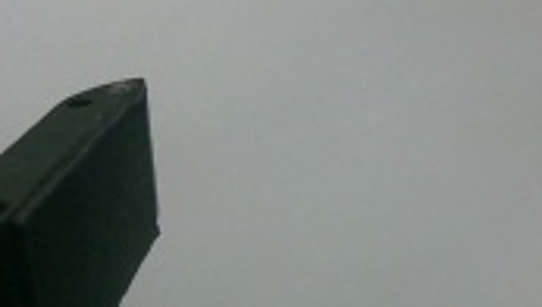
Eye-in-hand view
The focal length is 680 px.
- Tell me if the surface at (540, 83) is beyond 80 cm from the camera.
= no
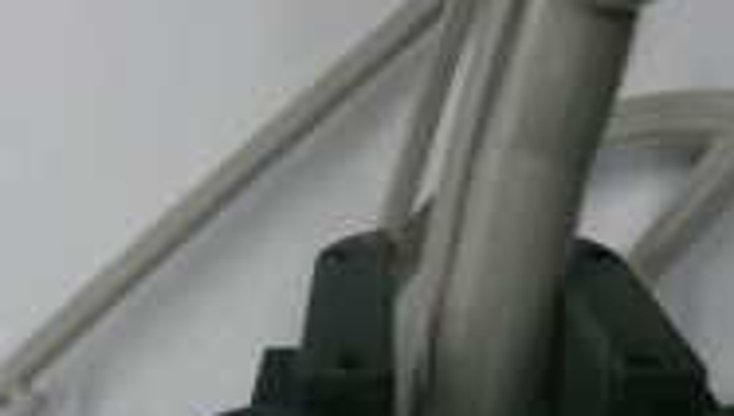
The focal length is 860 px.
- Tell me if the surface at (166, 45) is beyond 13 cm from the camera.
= yes
